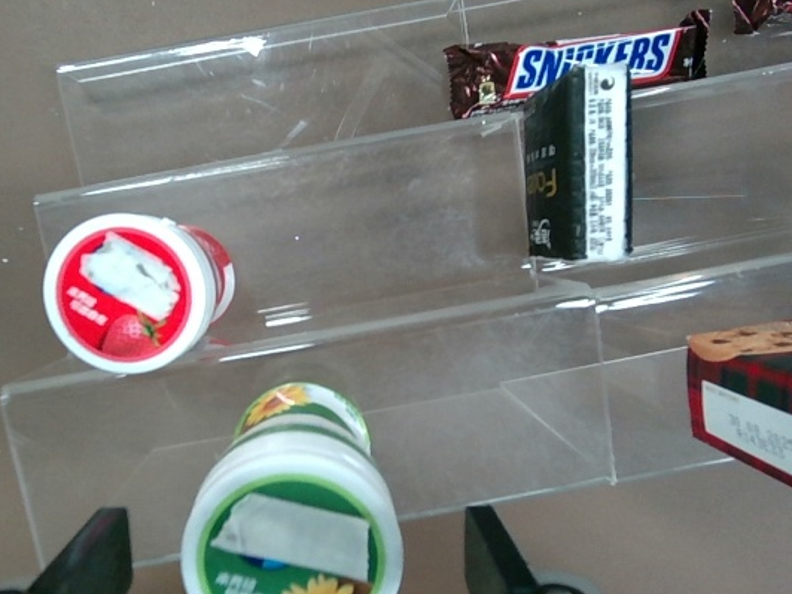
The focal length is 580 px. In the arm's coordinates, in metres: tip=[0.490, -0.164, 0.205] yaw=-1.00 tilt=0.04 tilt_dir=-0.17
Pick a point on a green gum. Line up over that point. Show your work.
Green gum: at (291, 561)
Spot straight below the gripper: (299, 513)
Gap right in the image: about -0.002 m
Gap up in the image: about -0.003 m
Image right, in the arm's axes = (cos(yaw), sin(yaw)) = (cos(-1.00), sin(-1.00)) = (0.540, -0.841)
Image up, in the arm's axes = (-sin(yaw), cos(yaw)) = (0.841, 0.540)
Move = gap right * image right + gap up * image up = -0.002 * (0.540, -0.841) + (-0.003) * (0.841, 0.540) = (-0.004, 0.000) m
Target = tip + move = (0.490, -0.164) + (-0.004, 0.000) = (0.486, -0.164) m
Length of the move = sqrt((-0.004)^2 + 0.000^2) = 0.004 m
Lined up already (within 0.02 m)? 0.004 < 0.02, so yes
